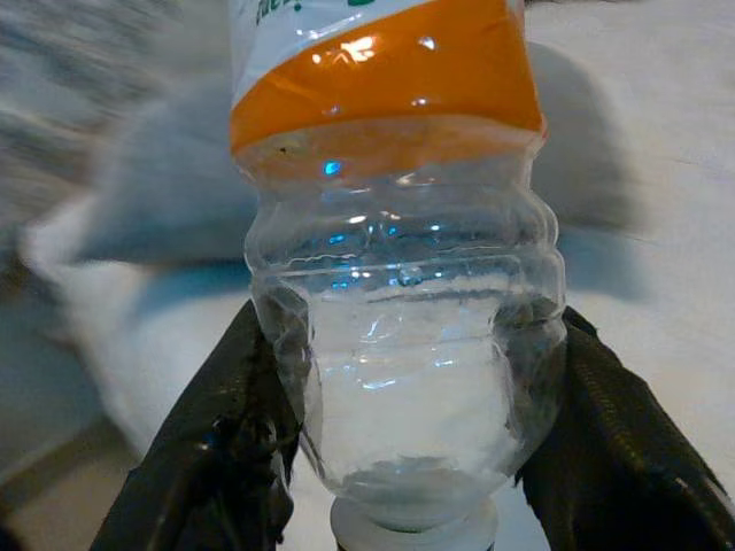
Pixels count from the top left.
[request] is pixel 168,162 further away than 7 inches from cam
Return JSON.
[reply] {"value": true}
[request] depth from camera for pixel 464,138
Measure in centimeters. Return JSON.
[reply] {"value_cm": 6.4}
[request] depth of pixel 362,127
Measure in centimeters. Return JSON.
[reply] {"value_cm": 6.3}
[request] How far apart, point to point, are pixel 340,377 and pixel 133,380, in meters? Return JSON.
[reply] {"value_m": 0.368}
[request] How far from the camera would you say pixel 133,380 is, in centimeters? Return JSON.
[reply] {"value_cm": 37.8}
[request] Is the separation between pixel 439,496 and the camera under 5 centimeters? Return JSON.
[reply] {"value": false}
